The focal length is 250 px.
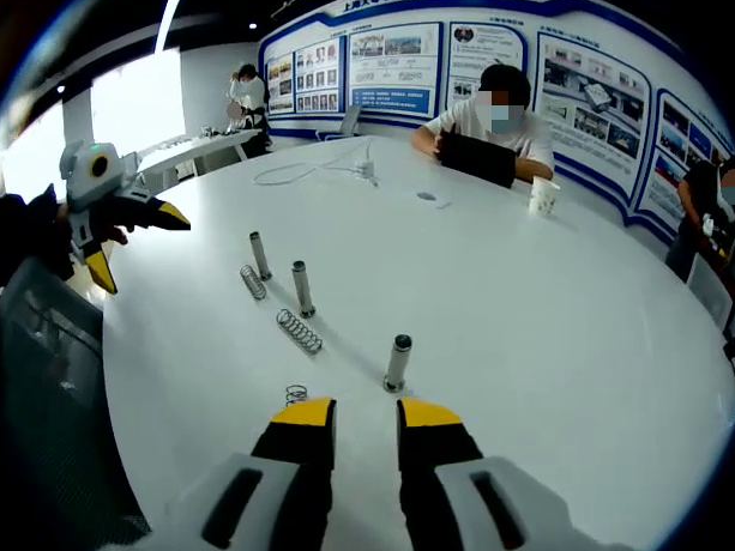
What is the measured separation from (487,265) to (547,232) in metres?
0.24

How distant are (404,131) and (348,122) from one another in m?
0.65

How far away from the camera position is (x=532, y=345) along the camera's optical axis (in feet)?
0.68

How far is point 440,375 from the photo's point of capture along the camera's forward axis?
7.40 inches

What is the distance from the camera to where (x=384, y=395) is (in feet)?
0.57

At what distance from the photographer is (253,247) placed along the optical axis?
0.808 ft

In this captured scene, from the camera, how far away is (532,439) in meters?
0.14

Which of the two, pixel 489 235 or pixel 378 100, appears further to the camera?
pixel 378 100

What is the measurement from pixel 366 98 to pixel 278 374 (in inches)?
114.89

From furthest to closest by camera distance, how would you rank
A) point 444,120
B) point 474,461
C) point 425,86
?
point 425,86
point 444,120
point 474,461

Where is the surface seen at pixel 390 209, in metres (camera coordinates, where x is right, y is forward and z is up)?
(0.040, 0.429, 0.116)

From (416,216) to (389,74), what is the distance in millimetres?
2461

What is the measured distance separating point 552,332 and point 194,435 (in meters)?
0.35

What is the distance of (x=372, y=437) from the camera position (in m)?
0.15

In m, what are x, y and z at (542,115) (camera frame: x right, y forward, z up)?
(1.307, 1.262, 1.211)

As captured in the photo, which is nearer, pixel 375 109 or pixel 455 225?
pixel 455 225

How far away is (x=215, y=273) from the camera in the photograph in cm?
28.1

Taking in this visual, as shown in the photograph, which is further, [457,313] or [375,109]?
[375,109]

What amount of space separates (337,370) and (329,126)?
3.39 metres

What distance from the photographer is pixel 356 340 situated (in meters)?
0.21

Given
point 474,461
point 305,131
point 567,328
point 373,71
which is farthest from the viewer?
point 305,131

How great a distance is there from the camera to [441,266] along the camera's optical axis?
303 millimetres

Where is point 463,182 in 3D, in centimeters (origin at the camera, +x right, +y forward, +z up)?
(24.9, 59.3, 24.3)
